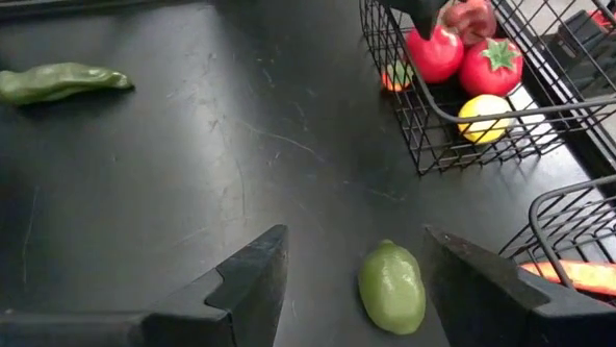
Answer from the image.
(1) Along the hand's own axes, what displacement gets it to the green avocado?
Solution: Right 0.038 m, down 0.115 m, forward 0.128 m.
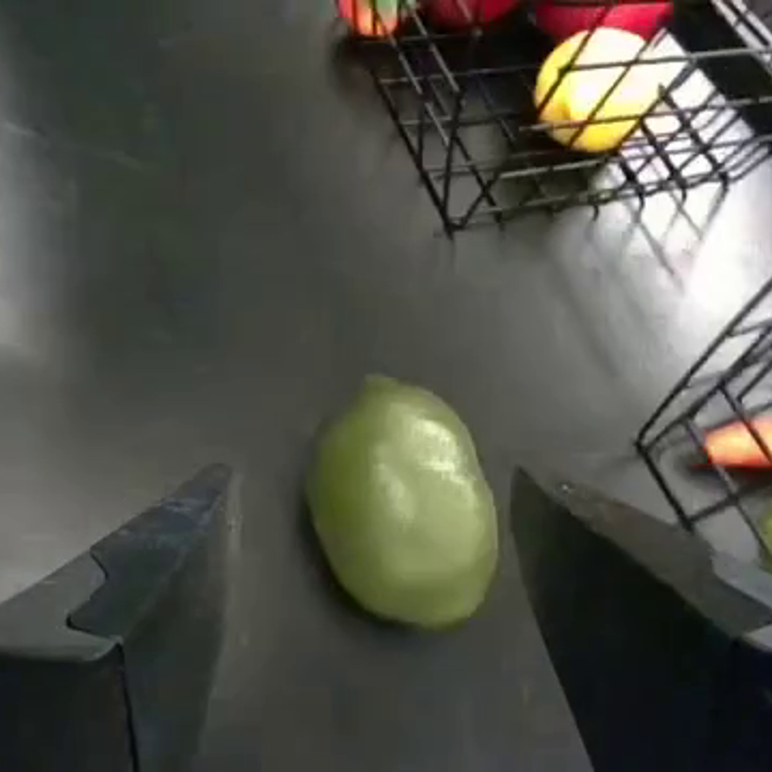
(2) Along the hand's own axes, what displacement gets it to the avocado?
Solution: Right 0.010 m, down 0.052 m, forward 0.074 m.
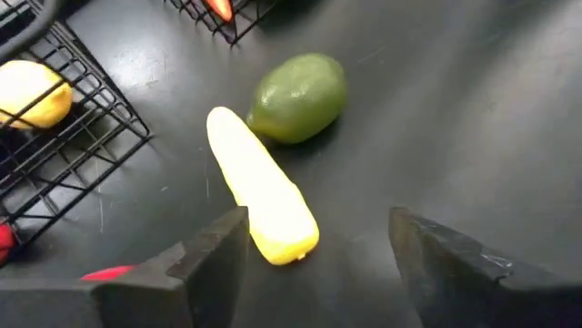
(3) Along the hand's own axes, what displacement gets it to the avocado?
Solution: Left 0.007 m, up 0.033 m, forward 0.096 m.
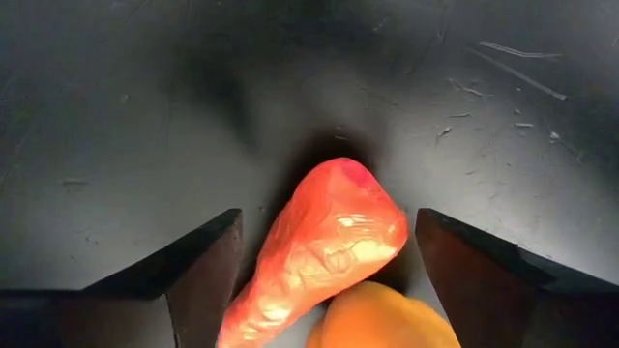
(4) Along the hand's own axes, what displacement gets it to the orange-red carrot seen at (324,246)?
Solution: Left 0.005 m, down 0.003 m, back 0.009 m.
